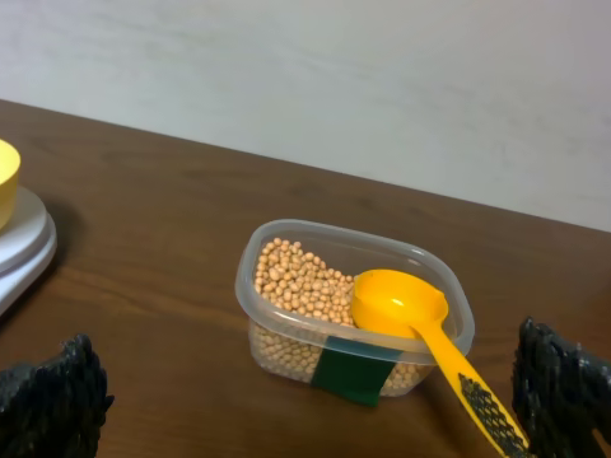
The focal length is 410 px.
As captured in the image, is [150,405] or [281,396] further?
[281,396]

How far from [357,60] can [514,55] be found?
206mm

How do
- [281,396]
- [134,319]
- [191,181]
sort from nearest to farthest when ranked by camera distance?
[281,396], [134,319], [191,181]

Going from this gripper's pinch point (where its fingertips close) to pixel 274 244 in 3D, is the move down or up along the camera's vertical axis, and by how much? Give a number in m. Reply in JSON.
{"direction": "up", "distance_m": 0.022}

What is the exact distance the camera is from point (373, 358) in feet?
0.773

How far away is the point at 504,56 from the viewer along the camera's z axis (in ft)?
1.770

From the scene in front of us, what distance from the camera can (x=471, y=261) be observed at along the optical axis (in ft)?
1.607

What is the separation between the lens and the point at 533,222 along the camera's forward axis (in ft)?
2.076

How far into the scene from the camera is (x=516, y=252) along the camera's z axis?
1.756 feet

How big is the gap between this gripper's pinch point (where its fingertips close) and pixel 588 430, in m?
0.055

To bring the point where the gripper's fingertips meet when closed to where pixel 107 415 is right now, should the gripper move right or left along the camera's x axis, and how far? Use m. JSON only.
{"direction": "left", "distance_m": 0.116}

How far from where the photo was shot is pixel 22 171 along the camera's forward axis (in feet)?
1.441

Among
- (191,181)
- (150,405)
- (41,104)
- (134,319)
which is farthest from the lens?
(41,104)

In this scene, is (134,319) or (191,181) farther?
(191,181)

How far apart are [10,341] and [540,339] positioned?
1.011 ft

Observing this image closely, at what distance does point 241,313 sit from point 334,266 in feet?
0.277

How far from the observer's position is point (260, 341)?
27.1 cm

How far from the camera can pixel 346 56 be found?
0.542m

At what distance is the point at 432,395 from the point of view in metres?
0.307

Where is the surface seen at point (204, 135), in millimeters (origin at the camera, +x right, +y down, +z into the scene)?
(-148, -136, 598)

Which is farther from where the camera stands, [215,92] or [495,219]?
[495,219]

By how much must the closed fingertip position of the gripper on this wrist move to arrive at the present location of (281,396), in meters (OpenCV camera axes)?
(-0.014, 0.078, 0.183)

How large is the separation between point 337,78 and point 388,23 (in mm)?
91

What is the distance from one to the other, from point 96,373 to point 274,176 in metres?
0.485

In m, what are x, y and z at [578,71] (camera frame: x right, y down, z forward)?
(0.362, -0.209, 0.549)

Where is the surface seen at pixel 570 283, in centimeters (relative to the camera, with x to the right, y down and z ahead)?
(31.9, 6.5, 50.0)

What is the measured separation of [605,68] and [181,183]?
56.8 centimetres
